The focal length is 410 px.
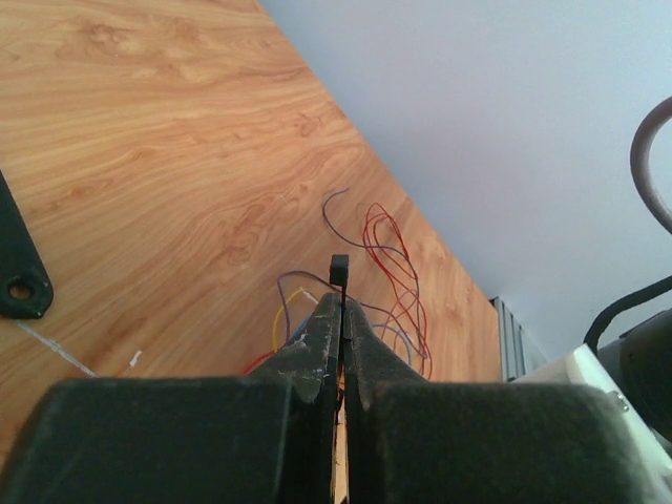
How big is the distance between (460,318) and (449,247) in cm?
22.2

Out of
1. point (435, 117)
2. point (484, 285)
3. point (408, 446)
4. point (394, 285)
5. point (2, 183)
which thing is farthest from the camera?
point (484, 285)

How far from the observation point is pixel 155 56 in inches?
13.69

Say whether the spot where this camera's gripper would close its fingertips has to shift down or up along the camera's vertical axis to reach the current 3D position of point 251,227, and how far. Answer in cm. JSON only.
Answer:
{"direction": "up", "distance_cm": 4.1}

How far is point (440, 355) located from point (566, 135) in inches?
16.37

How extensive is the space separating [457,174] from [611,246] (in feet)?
0.929

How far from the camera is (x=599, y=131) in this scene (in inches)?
24.16

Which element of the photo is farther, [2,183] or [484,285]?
[484,285]

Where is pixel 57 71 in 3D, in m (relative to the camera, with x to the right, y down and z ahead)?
(-0.183, -0.118, 0.259)

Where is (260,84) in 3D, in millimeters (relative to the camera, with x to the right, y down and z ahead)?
(-94, -198, 472)

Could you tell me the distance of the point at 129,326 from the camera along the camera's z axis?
21.1 cm

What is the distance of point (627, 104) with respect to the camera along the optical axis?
58.8 cm

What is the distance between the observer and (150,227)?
0.831 feet

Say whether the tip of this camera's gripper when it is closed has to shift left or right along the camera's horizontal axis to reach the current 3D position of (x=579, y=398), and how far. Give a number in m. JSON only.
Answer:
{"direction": "right", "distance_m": 0.020}

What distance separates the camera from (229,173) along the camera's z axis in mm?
342

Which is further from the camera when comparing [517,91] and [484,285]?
[484,285]

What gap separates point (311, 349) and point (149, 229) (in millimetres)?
196

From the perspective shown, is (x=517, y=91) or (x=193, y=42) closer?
(x=193, y=42)

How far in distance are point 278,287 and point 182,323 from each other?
92mm

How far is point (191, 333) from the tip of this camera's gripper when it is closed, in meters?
0.126

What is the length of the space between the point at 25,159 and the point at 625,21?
2.294 feet

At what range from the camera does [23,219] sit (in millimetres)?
197

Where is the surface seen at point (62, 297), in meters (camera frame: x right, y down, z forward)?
(-0.133, 0.020, 0.193)

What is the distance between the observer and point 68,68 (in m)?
0.268

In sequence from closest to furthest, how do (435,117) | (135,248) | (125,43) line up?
(135,248), (125,43), (435,117)

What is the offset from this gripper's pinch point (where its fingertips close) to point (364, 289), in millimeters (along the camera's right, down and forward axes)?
(23, 15, 264)

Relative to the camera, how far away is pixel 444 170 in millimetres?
705
